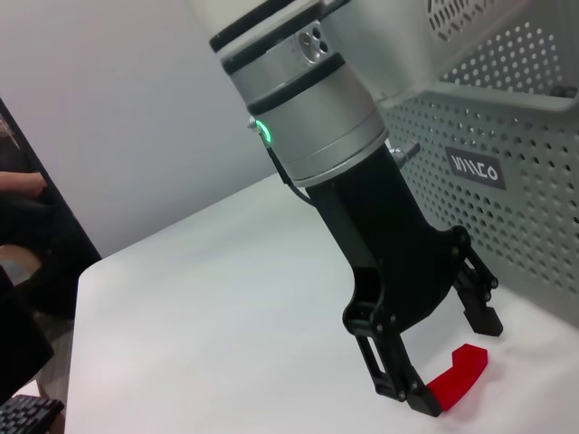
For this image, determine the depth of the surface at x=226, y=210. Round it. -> 73 centimeters
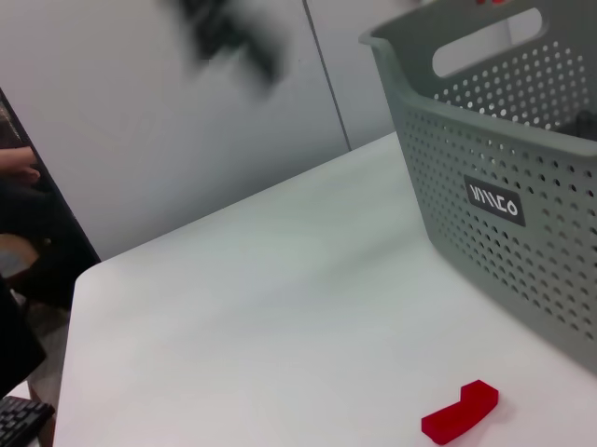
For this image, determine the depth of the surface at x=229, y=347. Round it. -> 48 centimeters
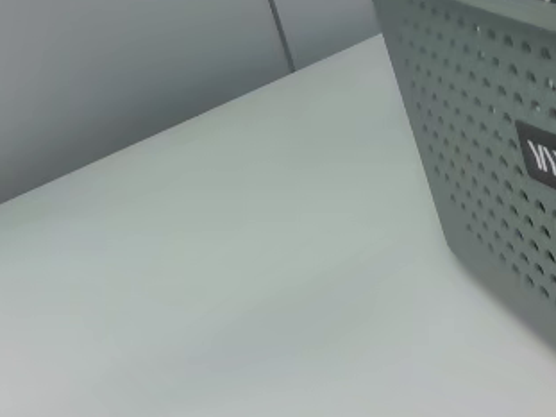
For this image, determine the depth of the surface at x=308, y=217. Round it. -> 58 centimeters
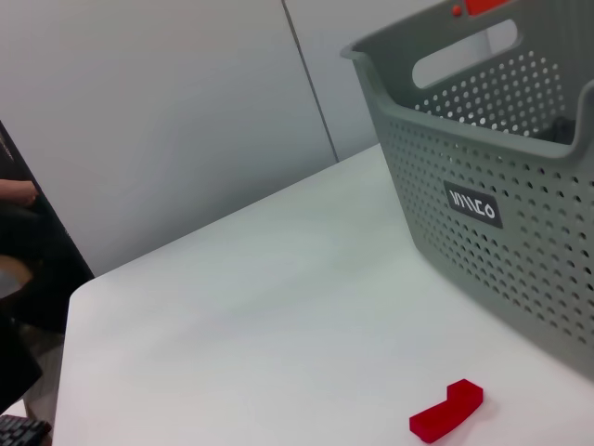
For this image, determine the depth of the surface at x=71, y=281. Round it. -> 218 centimeters
